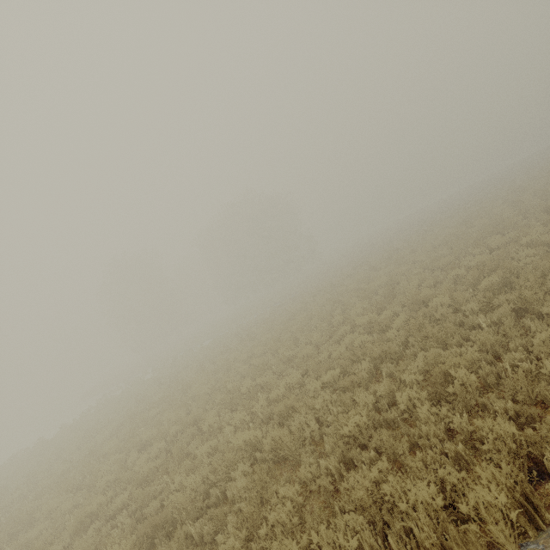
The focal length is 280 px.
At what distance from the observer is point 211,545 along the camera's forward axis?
5027mm

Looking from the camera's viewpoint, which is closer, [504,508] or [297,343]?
[504,508]

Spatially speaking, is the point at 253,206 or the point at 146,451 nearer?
the point at 146,451

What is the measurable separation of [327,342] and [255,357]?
4.95 metres

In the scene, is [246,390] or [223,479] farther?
[246,390]

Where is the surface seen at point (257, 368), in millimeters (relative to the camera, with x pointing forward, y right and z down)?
(11695, -749, 3965)

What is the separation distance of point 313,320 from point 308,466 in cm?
1015

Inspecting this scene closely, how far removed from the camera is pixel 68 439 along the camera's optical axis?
17.8 metres

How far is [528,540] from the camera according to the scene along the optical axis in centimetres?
287

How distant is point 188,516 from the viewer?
5801 mm

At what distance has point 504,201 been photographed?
19516 mm

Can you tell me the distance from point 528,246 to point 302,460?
11.0 metres

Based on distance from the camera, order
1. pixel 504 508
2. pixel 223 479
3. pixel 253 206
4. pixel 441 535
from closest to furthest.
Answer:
1. pixel 504 508
2. pixel 441 535
3. pixel 223 479
4. pixel 253 206

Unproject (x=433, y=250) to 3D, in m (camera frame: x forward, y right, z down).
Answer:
(16.34, 9.42, -1.46)

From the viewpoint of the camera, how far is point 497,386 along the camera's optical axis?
204 inches

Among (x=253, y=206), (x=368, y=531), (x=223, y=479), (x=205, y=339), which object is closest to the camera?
(x=368, y=531)
